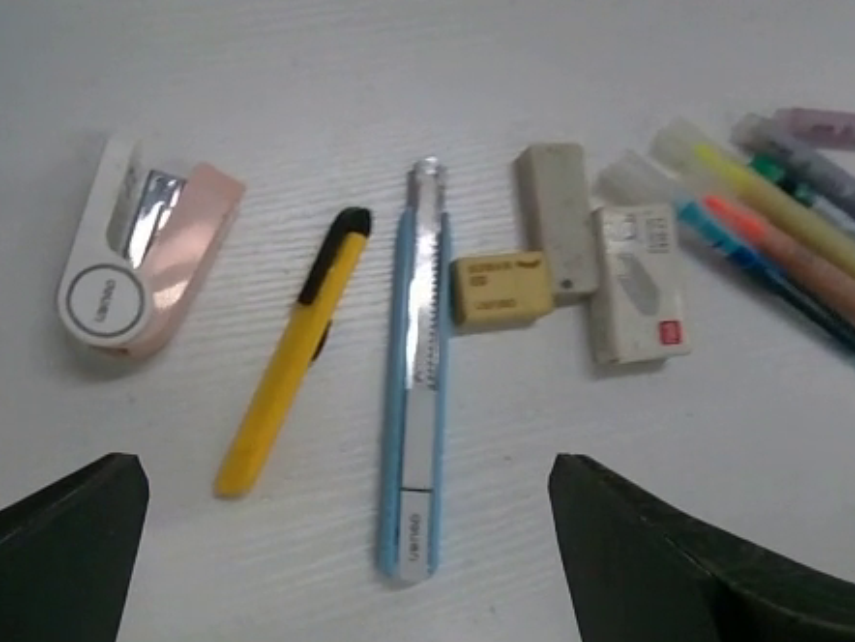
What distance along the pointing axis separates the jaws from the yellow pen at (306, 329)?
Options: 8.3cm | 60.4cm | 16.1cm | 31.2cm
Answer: 8.3cm
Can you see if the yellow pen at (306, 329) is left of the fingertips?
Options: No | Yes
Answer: Yes
